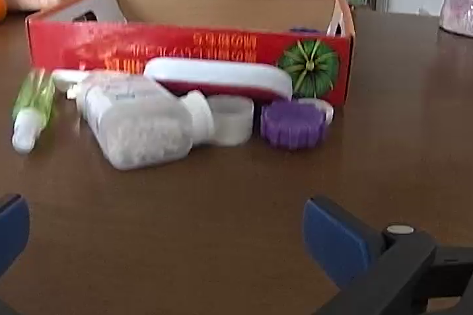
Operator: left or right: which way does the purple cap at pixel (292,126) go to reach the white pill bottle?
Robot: Left.
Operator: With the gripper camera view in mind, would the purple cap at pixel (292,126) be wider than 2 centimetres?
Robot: Yes.
